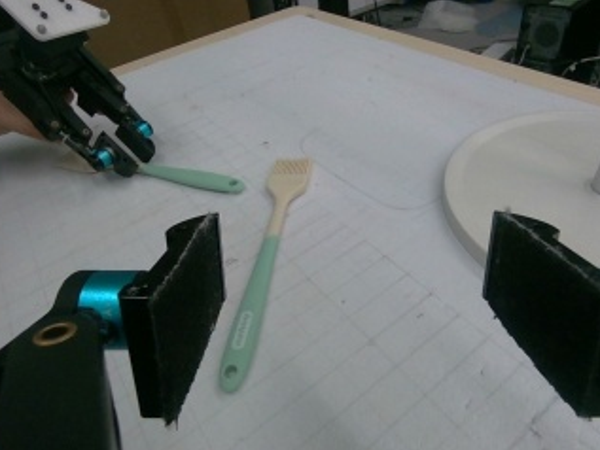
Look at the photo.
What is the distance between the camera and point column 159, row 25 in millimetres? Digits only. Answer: 1761
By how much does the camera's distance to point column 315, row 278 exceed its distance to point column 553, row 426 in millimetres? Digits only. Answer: 81
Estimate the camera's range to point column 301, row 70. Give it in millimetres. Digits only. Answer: 497
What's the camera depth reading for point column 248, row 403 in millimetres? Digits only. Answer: 207
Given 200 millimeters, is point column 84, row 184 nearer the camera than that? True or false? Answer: false
